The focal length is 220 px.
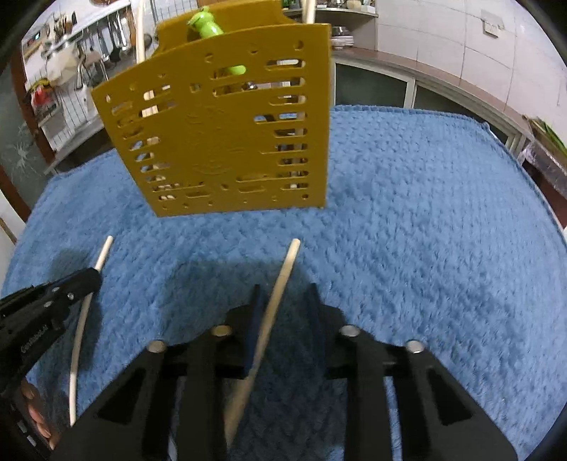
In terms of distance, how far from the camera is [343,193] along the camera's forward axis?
0.576ft

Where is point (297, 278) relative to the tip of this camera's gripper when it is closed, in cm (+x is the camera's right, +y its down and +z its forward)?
(0.7, -0.8, 0.5)

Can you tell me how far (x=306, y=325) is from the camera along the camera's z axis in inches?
4.58

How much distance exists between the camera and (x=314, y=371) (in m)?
0.100

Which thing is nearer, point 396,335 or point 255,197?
point 396,335

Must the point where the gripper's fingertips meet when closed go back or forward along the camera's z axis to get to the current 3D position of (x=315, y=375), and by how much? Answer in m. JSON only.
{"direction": "back", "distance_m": 0.031}

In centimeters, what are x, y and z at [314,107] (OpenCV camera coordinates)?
(1.7, -7.0, 10.8)

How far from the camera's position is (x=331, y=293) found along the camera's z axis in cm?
12.7

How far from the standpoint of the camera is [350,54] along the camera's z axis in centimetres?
78.5

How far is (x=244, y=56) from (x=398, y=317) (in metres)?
0.169

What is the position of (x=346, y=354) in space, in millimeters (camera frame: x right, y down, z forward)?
(23, 44, 69)

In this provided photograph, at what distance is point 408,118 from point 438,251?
0.251 m

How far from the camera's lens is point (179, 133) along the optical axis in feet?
0.381

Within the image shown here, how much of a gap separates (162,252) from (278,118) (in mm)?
130

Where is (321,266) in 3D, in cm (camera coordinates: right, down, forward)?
(2.4, 2.1, 13.8)

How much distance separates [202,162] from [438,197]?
20.3 centimetres

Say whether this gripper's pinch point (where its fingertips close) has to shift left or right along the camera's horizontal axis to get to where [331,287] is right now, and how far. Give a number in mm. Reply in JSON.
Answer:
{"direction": "right", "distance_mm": 28}

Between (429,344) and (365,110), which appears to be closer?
(429,344)

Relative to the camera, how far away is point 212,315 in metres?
0.123

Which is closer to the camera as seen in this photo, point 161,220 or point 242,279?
point 242,279

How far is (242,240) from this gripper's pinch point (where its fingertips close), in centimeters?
5.1

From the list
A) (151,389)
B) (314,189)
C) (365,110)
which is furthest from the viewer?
(365,110)

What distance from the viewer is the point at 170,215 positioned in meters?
0.176

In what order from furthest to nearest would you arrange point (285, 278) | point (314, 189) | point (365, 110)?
point (365, 110)
point (314, 189)
point (285, 278)

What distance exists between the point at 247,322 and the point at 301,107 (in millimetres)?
113

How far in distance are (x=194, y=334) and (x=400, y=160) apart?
0.245 m

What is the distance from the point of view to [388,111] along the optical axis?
0.923 ft
